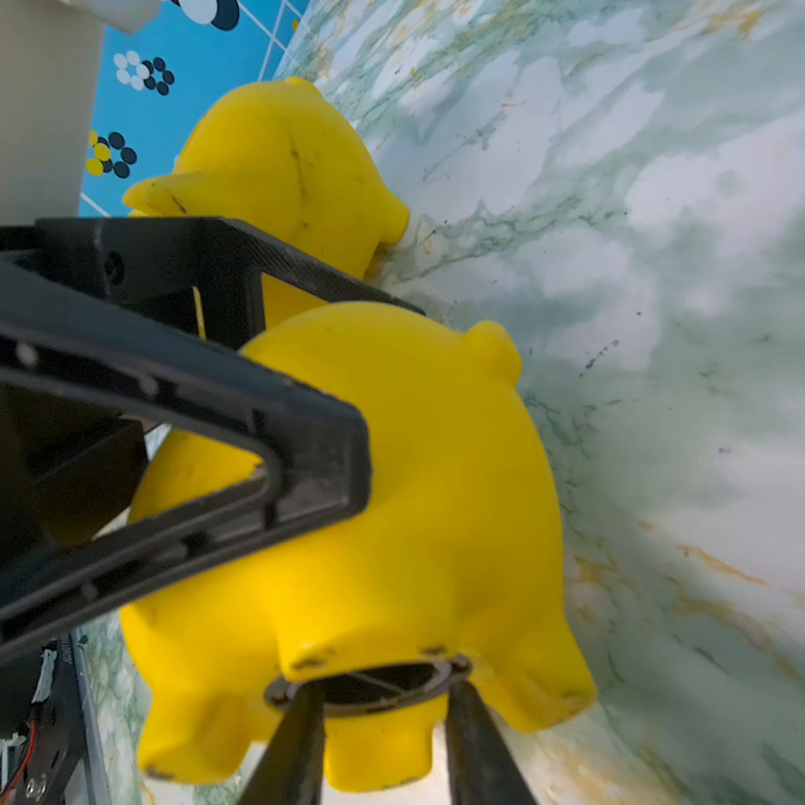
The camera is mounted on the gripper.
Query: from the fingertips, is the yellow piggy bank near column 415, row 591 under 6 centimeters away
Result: yes
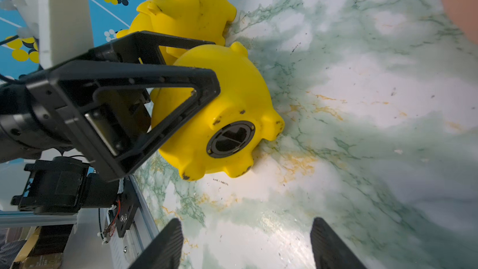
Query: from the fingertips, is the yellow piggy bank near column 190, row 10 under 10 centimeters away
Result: no
